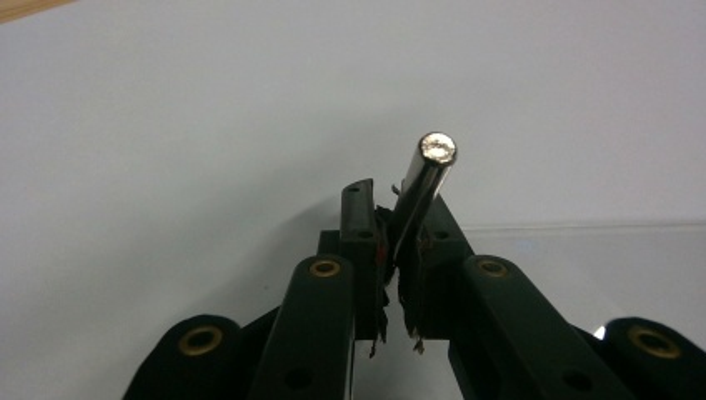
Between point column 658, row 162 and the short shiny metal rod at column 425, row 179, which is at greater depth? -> point column 658, row 162
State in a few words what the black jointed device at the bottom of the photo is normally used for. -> Grasping and holding objects
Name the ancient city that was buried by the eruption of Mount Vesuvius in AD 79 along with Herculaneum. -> Pompeii
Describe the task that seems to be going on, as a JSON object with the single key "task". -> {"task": "holding a shiny metal cylinder in a gripper"}
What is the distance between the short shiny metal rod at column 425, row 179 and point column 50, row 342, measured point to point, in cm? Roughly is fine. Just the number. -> 11
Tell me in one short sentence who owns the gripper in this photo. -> The photo doesn't show who owns it.
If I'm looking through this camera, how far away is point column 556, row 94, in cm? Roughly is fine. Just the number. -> 16
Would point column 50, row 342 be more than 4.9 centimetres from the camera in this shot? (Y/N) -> Y
